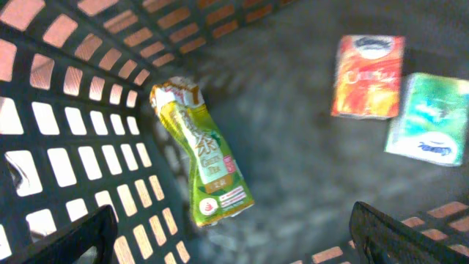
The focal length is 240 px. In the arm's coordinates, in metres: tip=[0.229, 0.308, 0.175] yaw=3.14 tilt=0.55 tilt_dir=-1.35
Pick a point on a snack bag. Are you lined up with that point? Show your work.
Snack bag: at (220, 193)
Where the gripper would land: (254, 176)
Offset right in the picture ~ -0.024 m
Offset up in the picture ~ -0.009 m
Picture right, in the arm's axes = (cos(yaw), sin(yaw)) = (cos(3.14), sin(3.14)) = (-1.000, 0.002)
Picture up, in the arm's axes = (-sin(yaw), cos(yaw)) = (-0.002, -1.000)
Move = offset right * picture right + offset up * picture up = -0.024 * (-1.000, 0.002) + (-0.009) * (-0.002, -1.000) = (0.024, 0.009) m
Target = tip + move = (0.229, 0.308) + (0.024, 0.009) = (0.253, 0.317) m
Distance to move = sqrt(0.024**2 + 0.009**2) = 0.026 m
Lined up (within 0.02 m)? 0.026 >= 0.02, so no
